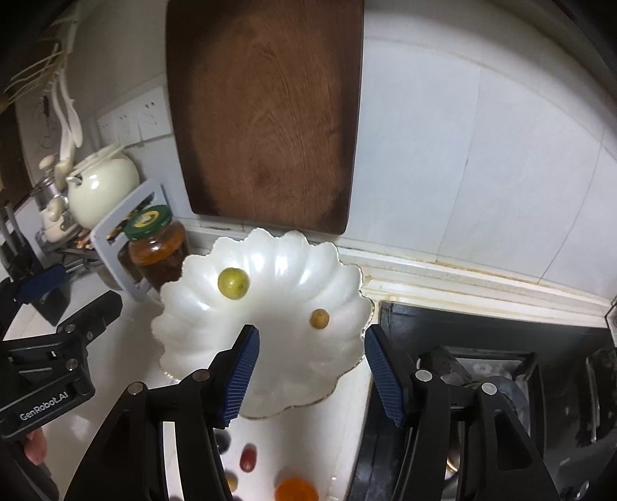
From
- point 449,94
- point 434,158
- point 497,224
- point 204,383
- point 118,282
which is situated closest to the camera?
point 204,383

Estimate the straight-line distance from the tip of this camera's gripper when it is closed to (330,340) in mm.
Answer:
180

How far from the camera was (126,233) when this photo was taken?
265 mm

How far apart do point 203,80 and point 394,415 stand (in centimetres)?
36.3

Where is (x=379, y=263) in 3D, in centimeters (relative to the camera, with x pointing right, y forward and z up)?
(10.9, 37.3, 0.2)

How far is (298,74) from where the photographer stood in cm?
19.5

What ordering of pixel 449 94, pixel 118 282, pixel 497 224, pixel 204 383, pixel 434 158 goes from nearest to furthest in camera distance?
1. pixel 204 383
2. pixel 449 94
3. pixel 434 158
4. pixel 497 224
5. pixel 118 282

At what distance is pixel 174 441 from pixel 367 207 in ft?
1.355

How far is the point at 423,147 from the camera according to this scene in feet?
0.794

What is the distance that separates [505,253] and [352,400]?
33.3 cm

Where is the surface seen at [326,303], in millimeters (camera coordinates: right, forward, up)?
(21, 342, -55)

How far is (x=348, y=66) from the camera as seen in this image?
17.7cm

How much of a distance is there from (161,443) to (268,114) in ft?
0.984

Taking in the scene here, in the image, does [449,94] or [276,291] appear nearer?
[449,94]

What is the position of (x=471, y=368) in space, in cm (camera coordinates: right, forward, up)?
(21.9, 25.1, -14.2)

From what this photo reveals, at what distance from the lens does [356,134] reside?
0.235 metres

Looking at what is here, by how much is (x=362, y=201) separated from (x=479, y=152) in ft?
0.591

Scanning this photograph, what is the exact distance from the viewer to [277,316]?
33.5 cm

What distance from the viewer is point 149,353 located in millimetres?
285

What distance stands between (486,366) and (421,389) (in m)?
0.293

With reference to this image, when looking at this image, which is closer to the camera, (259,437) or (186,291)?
(259,437)

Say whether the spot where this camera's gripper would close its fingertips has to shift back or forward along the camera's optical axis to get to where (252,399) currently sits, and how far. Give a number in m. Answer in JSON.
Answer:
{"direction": "forward", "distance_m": 0.106}

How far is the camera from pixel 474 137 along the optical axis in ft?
0.683

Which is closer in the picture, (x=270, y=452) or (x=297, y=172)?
(x=270, y=452)

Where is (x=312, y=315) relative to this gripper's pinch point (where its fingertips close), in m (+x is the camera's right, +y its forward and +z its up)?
(0.000, 0.186, -0.030)

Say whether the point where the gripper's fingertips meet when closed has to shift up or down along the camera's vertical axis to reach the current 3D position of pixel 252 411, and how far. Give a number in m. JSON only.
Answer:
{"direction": "down", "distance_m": 0.106}

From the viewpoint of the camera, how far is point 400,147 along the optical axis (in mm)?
252
